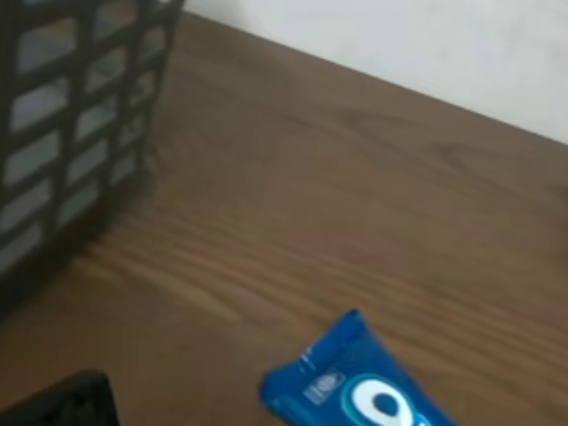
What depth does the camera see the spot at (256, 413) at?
The z-distance from the camera to the spot at (256, 413) is 28.8 centimeters.
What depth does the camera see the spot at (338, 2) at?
The z-distance from the camera to the spot at (338, 2) is 57.6 centimeters.
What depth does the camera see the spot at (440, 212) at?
The z-distance from the camera to the spot at (440, 212) is 44.2 centimeters.
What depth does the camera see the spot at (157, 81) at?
The z-distance from the camera to the spot at (157, 81) is 30.8 centimeters.
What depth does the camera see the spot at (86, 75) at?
The z-distance from the camera to the spot at (86, 75) is 24.5 centimeters.
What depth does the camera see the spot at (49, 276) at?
The z-distance from the camera to the spot at (49, 276) is 32.3 centimeters.
